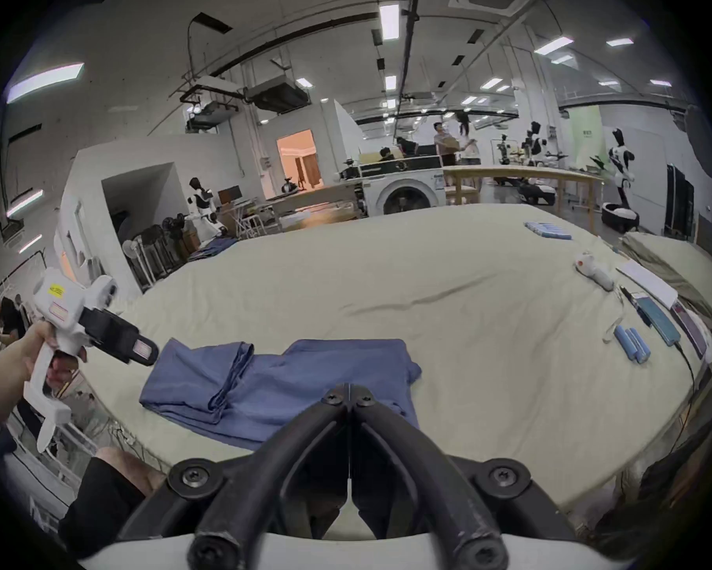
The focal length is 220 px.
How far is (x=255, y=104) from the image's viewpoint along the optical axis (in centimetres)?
382.9

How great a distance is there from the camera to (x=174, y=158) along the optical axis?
129.95 inches

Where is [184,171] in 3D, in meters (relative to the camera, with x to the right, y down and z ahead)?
(-3.840, -2.591, 3.629)

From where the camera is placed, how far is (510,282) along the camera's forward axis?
1.232ft

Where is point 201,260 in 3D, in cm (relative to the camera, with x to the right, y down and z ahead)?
(-85.6, -13.7, 103.7)

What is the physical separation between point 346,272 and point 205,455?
1.531ft

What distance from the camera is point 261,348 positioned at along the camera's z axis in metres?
0.341

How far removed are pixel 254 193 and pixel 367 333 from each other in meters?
6.469

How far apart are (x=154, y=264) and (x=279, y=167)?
14.145ft

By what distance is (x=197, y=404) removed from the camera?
241mm

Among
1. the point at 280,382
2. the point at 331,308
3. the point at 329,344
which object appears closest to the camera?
the point at 280,382

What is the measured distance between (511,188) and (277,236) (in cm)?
620.2

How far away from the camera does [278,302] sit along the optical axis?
1.549 ft

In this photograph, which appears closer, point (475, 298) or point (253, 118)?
point (475, 298)

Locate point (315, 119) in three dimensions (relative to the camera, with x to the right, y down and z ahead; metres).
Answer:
(-1.091, -4.609, 5.025)

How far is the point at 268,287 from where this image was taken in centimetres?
55.3

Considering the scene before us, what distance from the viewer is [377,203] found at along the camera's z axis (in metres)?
1.536

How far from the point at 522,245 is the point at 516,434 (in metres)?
0.535

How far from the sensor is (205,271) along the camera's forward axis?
2.718ft

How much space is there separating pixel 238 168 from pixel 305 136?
6.962 ft

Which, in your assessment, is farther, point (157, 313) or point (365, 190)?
point (365, 190)

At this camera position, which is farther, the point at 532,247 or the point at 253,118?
the point at 253,118

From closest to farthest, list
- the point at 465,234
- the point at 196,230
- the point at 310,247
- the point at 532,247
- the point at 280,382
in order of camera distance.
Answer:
1. the point at 280,382
2. the point at 532,247
3. the point at 465,234
4. the point at 310,247
5. the point at 196,230
